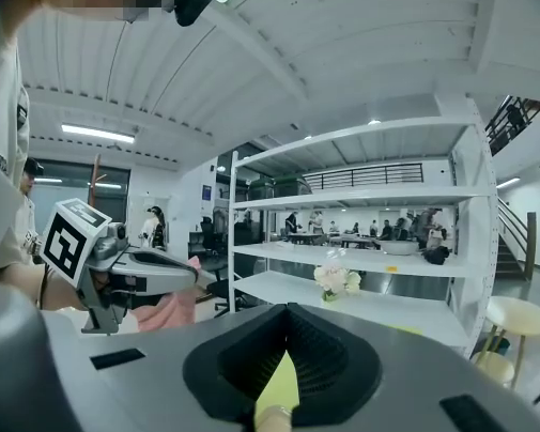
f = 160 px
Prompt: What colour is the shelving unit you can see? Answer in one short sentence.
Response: The shelving unit is white.

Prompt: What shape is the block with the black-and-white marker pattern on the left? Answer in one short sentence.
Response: It is shaped like a cube.

Prompt: How far is the flowers at (336,277) from the surface at (373,264)?
Response: 53 centimetres

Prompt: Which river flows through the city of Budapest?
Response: The Danube

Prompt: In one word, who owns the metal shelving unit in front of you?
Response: Unknown

Prompt: Report the depth value at the surface at (387,160).
Response: 122 centimetres

Prompt: How far is the surface at (242,91) from where the picture was taken?
Response: 179 centimetres

Prompt: Does the surface at (373,264) lie farther from the camera than the flowers at (336,277)?
Response: Yes

